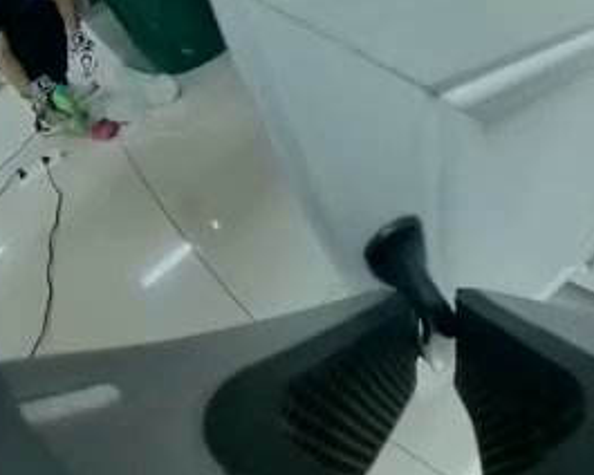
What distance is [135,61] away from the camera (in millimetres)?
1581

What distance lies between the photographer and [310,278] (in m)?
0.762

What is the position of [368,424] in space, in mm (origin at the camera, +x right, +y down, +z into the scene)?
(17, 57, 103)

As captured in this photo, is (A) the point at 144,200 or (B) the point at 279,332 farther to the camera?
(A) the point at 144,200

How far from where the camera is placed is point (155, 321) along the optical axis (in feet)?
2.724

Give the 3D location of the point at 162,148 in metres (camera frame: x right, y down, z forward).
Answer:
(-0.464, -0.271, 1.186)

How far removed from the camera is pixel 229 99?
1.245m

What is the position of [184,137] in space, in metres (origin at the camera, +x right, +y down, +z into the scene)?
(-0.393, -0.315, 1.187)

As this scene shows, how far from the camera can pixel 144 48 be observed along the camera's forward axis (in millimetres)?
1423

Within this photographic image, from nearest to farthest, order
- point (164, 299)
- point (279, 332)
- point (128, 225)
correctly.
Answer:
point (279, 332) < point (164, 299) < point (128, 225)

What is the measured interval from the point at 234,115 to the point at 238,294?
0.652 m

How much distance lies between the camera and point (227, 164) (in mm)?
1041

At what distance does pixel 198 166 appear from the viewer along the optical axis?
3.527ft

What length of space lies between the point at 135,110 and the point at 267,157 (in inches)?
30.27

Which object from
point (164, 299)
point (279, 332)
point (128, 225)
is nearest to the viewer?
point (279, 332)

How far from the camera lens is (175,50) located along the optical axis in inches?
55.83

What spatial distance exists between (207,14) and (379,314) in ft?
5.364

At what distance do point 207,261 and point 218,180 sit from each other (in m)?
0.252

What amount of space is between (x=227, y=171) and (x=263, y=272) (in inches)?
14.02

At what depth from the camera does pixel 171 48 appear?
140.7cm

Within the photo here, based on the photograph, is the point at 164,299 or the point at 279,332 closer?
the point at 279,332

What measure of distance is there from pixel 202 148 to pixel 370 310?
1102 millimetres
